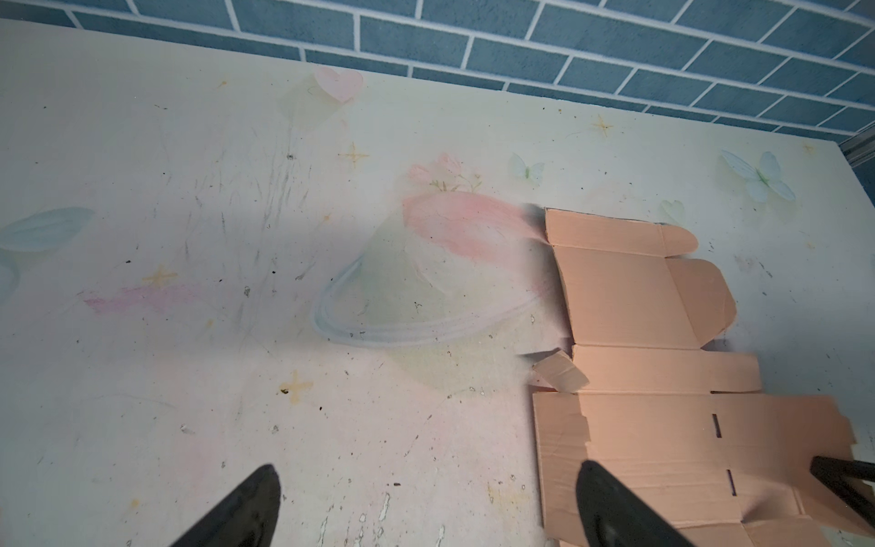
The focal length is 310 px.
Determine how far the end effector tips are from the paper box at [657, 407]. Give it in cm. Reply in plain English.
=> Straight-line range from the fingertips to the paper box: 30.1 centimeters.
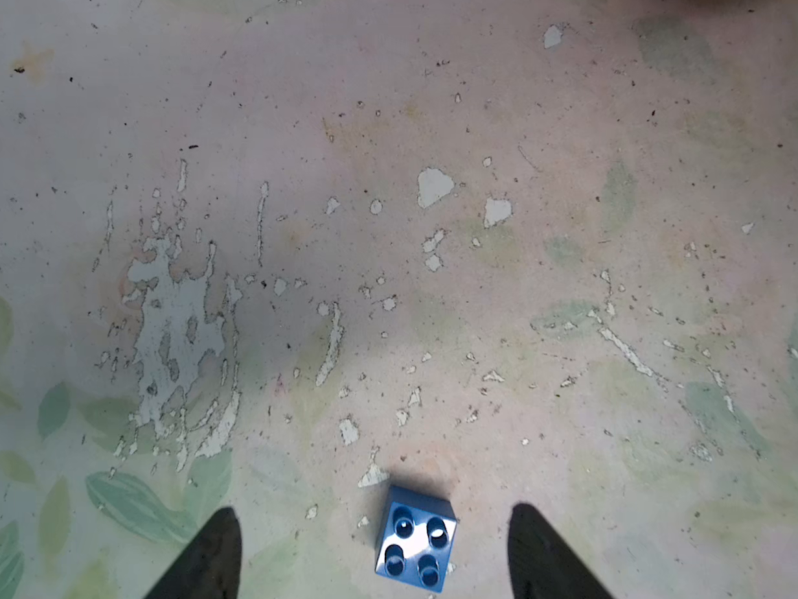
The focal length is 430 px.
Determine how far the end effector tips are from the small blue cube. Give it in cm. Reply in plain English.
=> Straight-line range from the fingertips to the small blue cube: 12.7 centimeters.
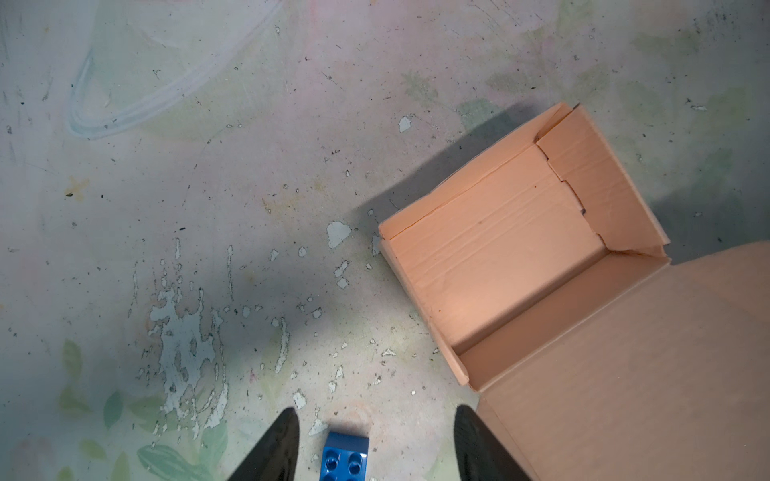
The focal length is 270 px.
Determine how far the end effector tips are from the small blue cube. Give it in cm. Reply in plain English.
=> Straight-line range from the fingertips to the small blue cube: 12.4 centimeters.
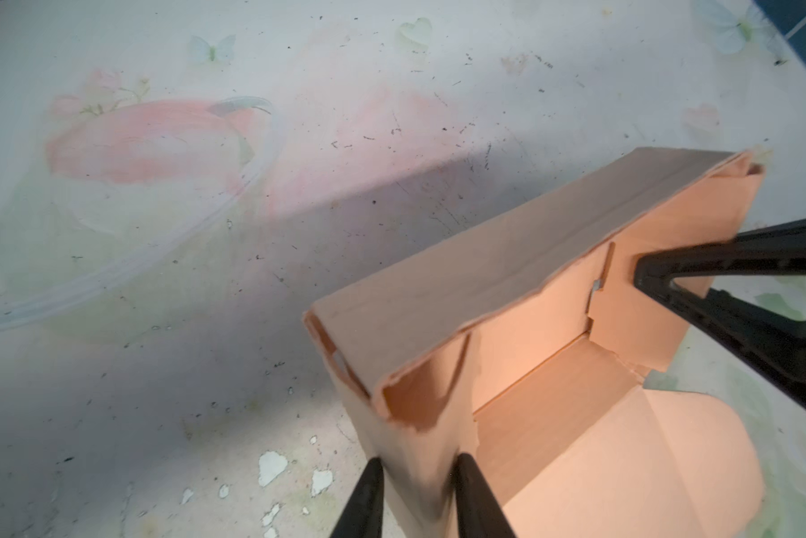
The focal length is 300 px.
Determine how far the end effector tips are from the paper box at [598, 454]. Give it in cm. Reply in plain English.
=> Straight-line range from the fingertips to the paper box: 12.5 centimeters.
